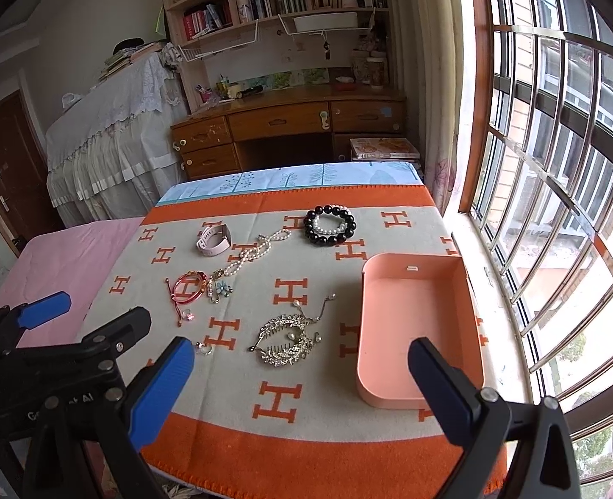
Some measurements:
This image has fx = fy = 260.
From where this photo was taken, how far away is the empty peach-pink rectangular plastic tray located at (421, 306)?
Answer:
0.295 metres
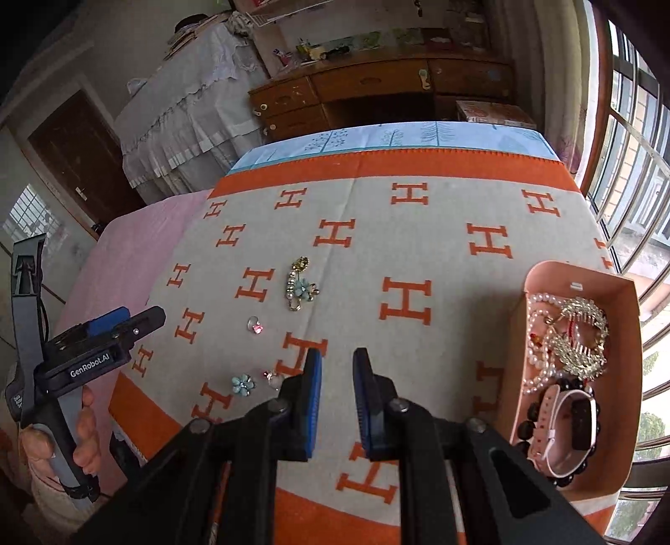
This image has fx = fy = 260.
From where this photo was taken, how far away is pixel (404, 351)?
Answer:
0.200 metres
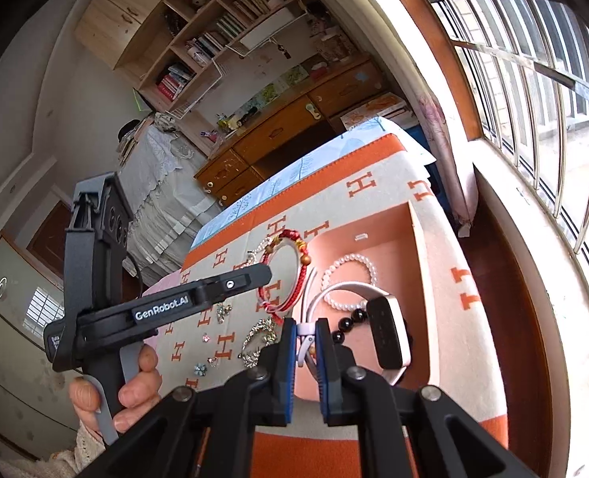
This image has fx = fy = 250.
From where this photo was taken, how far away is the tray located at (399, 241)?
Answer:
0.247 metres
